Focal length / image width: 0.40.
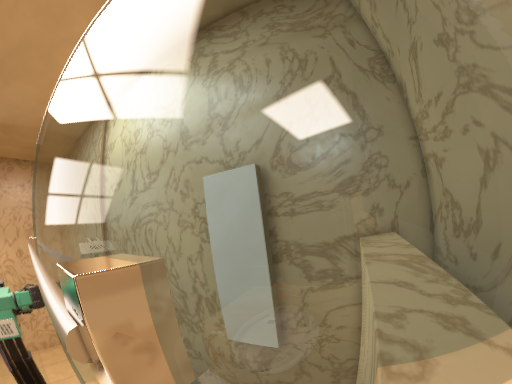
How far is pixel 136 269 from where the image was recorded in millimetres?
95

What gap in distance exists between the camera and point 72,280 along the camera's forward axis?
63mm

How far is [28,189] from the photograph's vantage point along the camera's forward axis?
1496mm

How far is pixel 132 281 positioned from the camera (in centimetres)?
9.0

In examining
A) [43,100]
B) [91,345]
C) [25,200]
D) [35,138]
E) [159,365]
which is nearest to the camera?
[91,345]

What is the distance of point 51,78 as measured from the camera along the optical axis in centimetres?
71.0

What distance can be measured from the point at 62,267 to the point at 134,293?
5.0 centimetres

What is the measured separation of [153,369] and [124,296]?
2.03 inches

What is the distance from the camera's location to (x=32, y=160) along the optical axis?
1.561 meters

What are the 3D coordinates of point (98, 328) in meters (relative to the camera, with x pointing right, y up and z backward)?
(-0.076, -0.066, -0.064)

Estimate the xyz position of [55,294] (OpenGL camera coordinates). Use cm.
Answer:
(-18.1, -9.2, -10.6)

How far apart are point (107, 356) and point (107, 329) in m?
0.016

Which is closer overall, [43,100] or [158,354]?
[158,354]

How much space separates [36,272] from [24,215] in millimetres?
2857

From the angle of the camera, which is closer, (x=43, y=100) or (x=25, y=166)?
(x=43, y=100)

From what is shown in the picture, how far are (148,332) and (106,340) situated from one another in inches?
1.09

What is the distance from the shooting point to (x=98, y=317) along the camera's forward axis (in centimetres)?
6.6

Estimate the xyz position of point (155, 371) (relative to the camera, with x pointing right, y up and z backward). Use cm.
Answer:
(-6.0, -10.8, -8.0)

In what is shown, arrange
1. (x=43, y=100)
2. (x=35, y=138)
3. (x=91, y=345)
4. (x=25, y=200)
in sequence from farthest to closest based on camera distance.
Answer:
(x=25, y=200), (x=35, y=138), (x=43, y=100), (x=91, y=345)

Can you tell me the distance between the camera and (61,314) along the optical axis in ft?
0.257

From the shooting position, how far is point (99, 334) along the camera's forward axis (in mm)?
63

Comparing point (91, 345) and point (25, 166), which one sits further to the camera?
point (25, 166)

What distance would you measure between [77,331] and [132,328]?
0.041 meters
